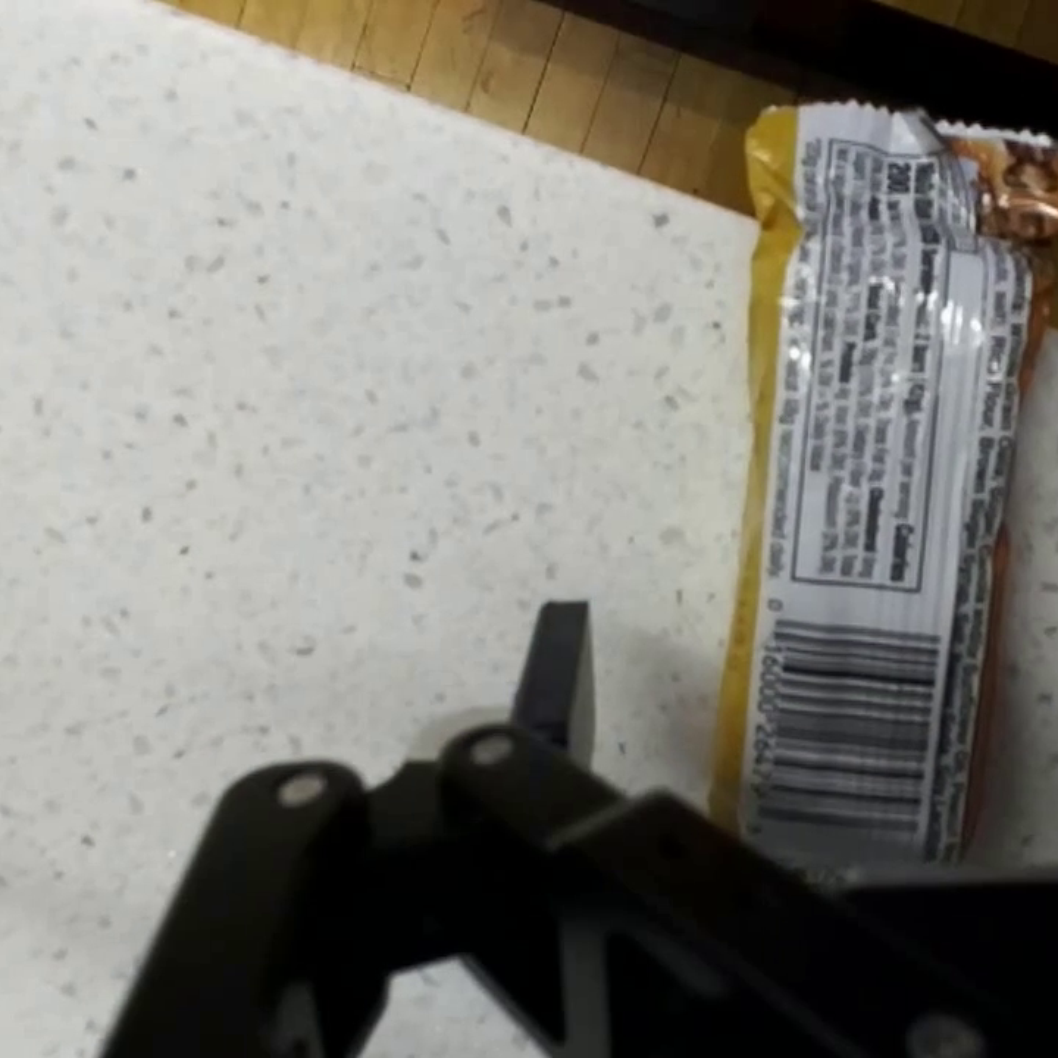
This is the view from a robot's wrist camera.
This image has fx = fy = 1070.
How wide is the barcode where the fingers would close on it? Tell me briefly.
Best guess: 2.4 cm.
Estimate the camera's range to the snack-bar packet. Answer in a sentence.
The snack-bar packet sits about 16.5 cm away.
